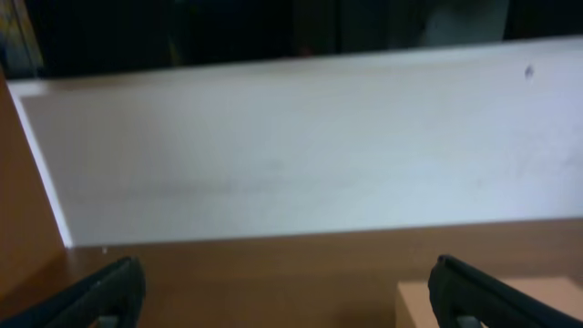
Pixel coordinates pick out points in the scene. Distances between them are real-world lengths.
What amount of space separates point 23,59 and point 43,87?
0.137 meters

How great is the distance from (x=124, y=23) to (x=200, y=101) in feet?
0.864

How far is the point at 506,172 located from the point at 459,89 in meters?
0.223

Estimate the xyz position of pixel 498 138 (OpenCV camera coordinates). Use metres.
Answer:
(0.444, -0.058, 0.630)

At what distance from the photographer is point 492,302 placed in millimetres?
67

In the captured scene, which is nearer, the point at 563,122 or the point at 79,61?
the point at 563,122

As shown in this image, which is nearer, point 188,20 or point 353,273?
point 353,273

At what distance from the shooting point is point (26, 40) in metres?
0.662

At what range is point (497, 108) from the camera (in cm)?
61.3

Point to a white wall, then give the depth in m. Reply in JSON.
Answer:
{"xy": [291, 145], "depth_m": 0.641}

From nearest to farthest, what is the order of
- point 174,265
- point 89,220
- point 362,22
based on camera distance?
1. point 174,265
2. point 362,22
3. point 89,220

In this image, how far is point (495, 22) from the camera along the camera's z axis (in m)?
0.646

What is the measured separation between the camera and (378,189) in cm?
66.7

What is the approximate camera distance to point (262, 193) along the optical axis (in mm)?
674

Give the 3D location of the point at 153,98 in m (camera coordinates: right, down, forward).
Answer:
(-0.292, -0.139, 0.619)

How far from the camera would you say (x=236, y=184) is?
668 millimetres

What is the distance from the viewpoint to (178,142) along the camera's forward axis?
2.110ft

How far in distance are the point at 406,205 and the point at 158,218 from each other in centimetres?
58.1
